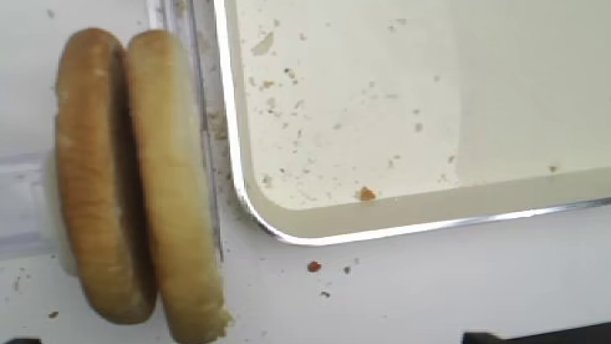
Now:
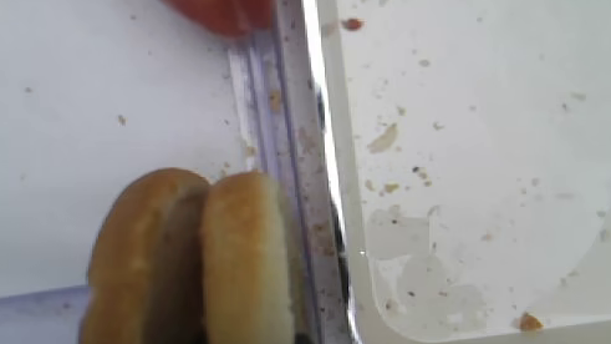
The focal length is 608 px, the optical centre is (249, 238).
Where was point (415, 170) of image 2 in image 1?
[286, 70]
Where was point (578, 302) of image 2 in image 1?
[400, 179]
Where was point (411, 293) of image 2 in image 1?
[281, 170]
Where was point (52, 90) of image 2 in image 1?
out of view
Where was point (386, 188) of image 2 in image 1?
[264, 84]
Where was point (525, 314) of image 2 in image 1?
[364, 188]
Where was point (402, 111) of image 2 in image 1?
[277, 23]
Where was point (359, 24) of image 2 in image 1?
out of view
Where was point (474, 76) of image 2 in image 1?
[329, 0]
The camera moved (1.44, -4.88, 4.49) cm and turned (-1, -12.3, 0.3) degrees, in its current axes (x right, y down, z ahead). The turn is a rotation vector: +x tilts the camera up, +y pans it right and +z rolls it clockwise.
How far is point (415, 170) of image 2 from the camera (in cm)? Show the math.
Same point in image 1: (286, 70)
Lens distortion: small
Corrected for the turn = (286, 70) rotated by (1, 12.3, -0.3) degrees = (420, 51)
Parallax in y = 51 - 170 = -119 px
Pixels from centre = 51 - 238 = -187 px
Depth = (focal length * move down - pixels from centre * move ahead) / parallax = (608 * (-4.88) - (-187) * 4.49) / (-119) = (-2967.04 - (-839.63)) / (-119) = -2127.41 / (-119) = 17.9 cm
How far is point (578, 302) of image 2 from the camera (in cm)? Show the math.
Same point in image 1: (400, 179)
Lens distortion: small
Corrected for the turn = (400, 179) rotated by (1, 12.3, -0.3) degrees = (549, 162)
Parallax in y = 162 - 302 = -140 px
Pixels from centre = 162 - 238 = -76 px
Depth = (focal length * move down - pixels from centre * move ahead) / parallax = (608 * (-4.88) - (-76) * 4.49) / (-140) = (-2967.04 - (-341.24)) / (-140) = -2625.8 / (-140) = 18.8 cm
